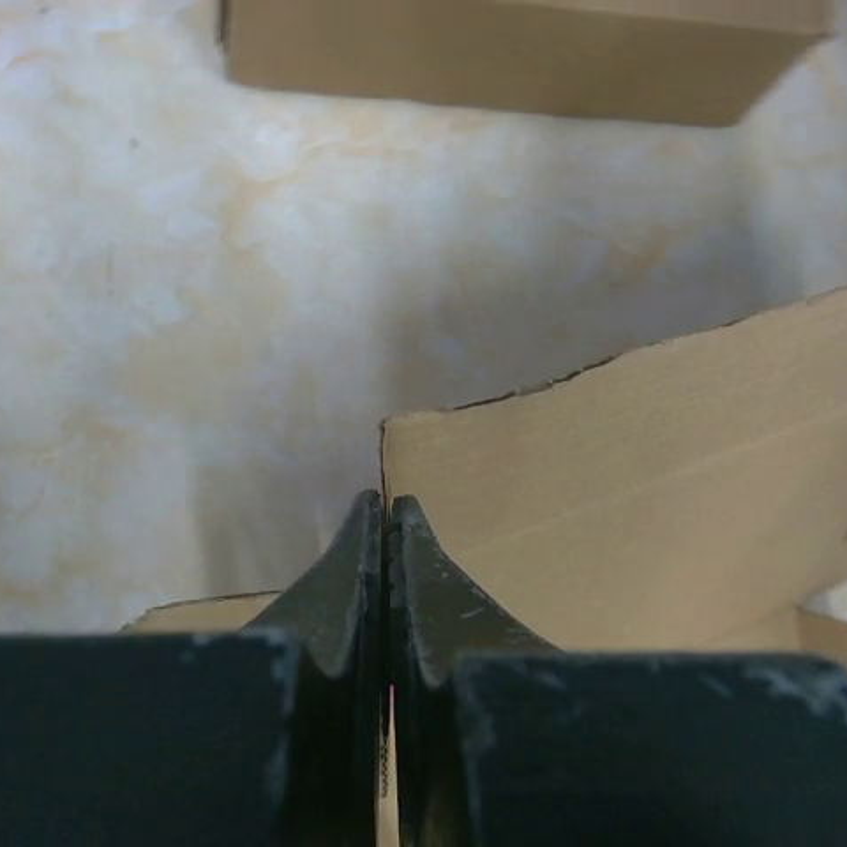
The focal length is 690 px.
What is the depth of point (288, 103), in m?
0.295
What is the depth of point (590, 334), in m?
0.342
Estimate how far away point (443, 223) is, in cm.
31.8
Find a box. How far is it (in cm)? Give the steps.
Location: (636, 60)
Endpoints: (226, 62), (793, 62)
Apparent span = 793 - 226 = 567 px
True span ≈ 25.3 cm
Depth = focal length × true span / apparent span = 690 × 25.3 / 567 = 30.8 cm
